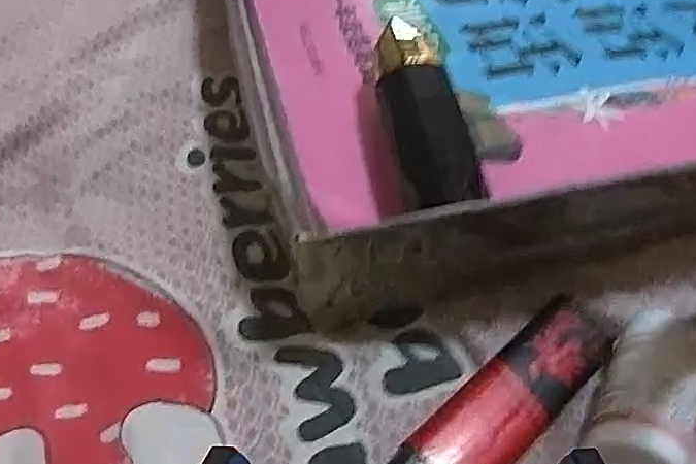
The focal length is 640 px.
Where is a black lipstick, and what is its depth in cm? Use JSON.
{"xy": [427, 126], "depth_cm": 17.0}
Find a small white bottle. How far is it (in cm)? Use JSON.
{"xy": [638, 415], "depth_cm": 14.0}
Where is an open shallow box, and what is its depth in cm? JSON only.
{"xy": [319, 250], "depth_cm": 14.1}
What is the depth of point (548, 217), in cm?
15.5
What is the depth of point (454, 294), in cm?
17.5
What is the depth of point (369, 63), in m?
0.216
